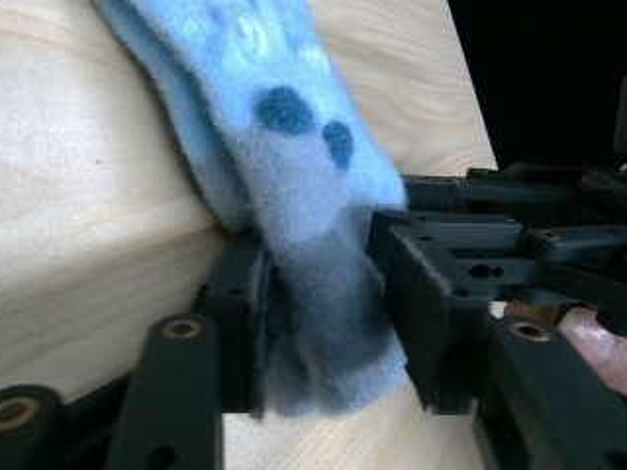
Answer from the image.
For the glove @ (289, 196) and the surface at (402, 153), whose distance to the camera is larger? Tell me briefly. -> That would be the surface at (402, 153).
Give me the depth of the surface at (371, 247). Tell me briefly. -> About 11 cm from the camera.
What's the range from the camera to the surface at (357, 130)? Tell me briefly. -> Depth: 11 cm.
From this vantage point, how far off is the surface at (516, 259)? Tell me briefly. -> I'd estimate 11 cm.
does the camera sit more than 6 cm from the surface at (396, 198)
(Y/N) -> Y
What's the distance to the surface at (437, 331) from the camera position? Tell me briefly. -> About 7 cm.
